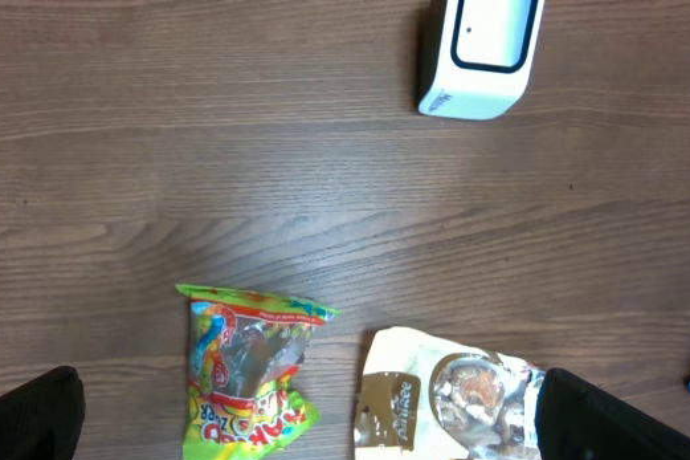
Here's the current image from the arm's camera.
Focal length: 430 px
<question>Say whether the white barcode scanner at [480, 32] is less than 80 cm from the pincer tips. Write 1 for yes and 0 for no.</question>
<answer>1</answer>
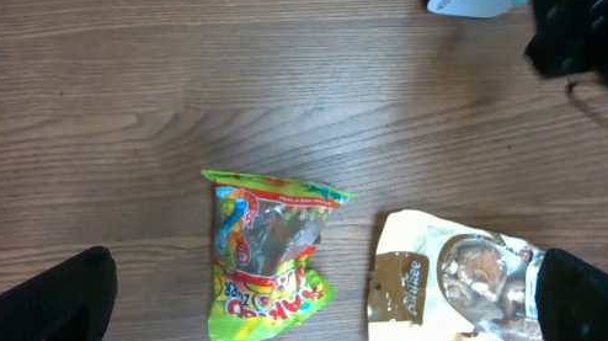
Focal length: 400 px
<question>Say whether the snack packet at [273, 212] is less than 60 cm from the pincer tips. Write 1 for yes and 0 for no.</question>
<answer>1</answer>
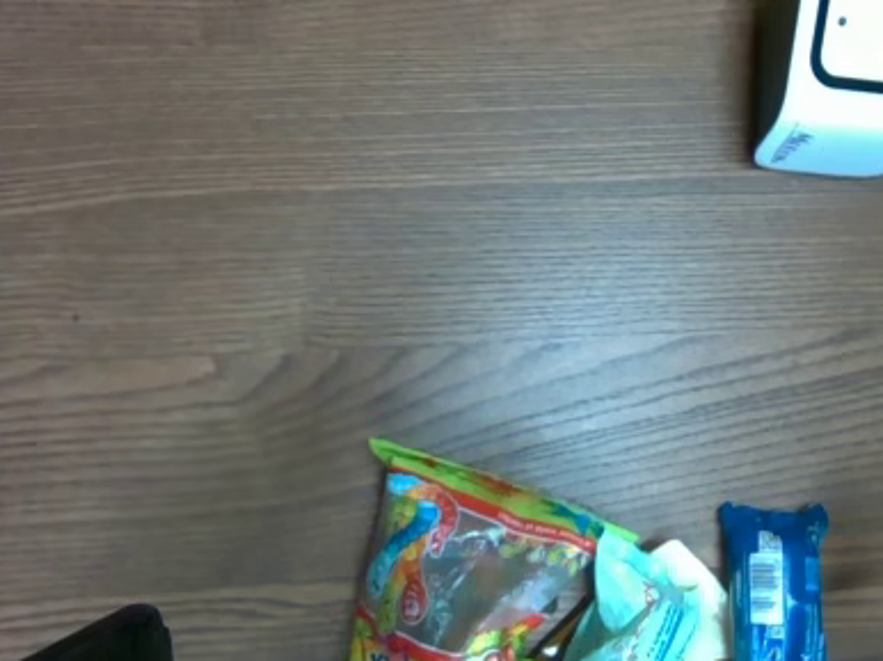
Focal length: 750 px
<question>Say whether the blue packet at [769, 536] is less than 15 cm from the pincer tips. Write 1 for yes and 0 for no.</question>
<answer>0</answer>
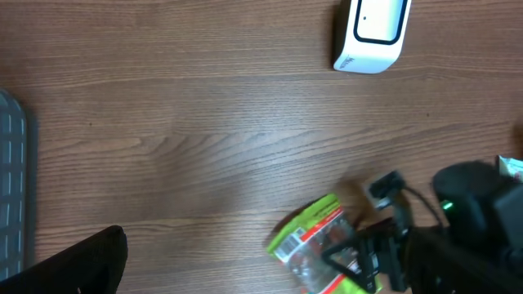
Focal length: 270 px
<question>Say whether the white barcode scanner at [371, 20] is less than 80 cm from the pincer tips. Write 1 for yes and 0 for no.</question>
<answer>1</answer>
